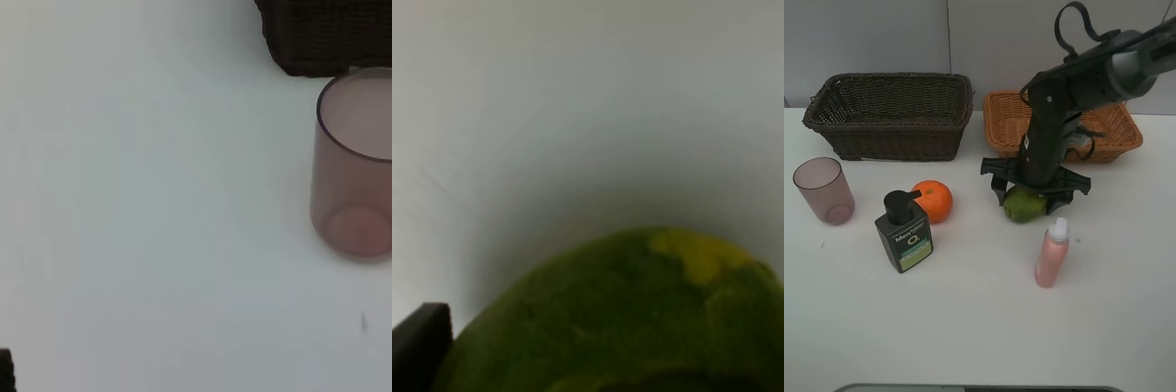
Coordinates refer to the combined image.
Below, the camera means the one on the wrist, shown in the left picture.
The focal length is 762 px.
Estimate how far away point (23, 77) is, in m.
0.54
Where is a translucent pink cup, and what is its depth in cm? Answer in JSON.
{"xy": [381, 163], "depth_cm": 36.3}
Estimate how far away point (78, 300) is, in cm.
42.2
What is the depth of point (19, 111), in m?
0.52
